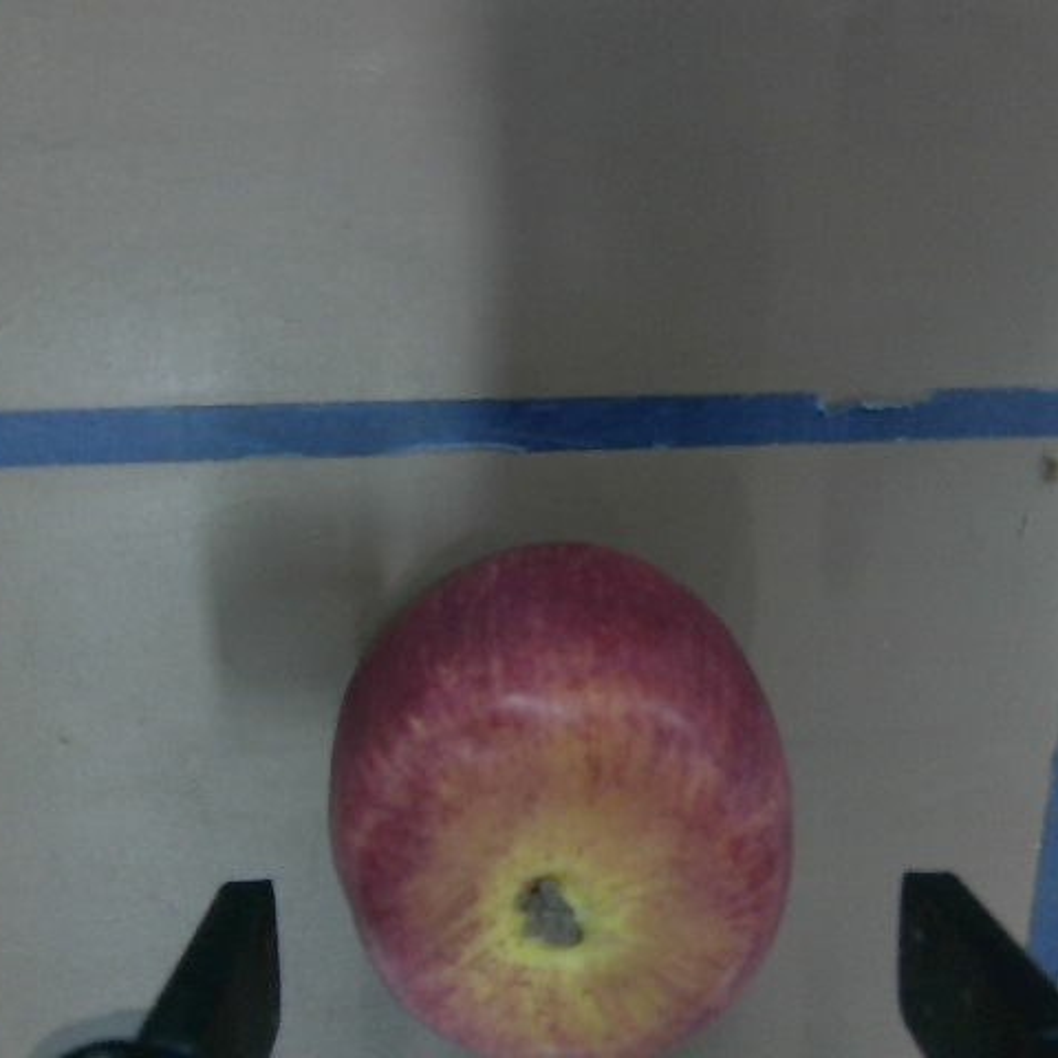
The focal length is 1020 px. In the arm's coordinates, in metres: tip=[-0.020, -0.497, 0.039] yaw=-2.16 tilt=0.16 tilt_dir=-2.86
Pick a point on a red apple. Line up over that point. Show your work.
Red apple: at (563, 783)
Where the gripper would land: (581, 899)
Offset right in the picture ≈ -0.005 m
Offset up in the picture ≈ 0.027 m
Picture right, in the arm's axes = (cos(yaw), sin(yaw)) = (cos(-2.16), sin(-2.16)) = (-0.556, -0.831)
Picture up, in the arm's axes = (-sin(yaw), cos(yaw)) = (0.831, -0.556)
Move = offset right · picture right + offset up · picture up = -0.005 · (-0.556, -0.831) + 0.027 · (0.831, -0.556) = (0.025, -0.011) m
Goal = tip + move = (-0.020, -0.497) + (0.025, -0.011) = (0.005, -0.508) m
Distance to move = √(0.025² + (-0.011)²) = 0.027 m
Lined up before moving (within 0.02 m)? 0.027 ≥ 0.02, so no
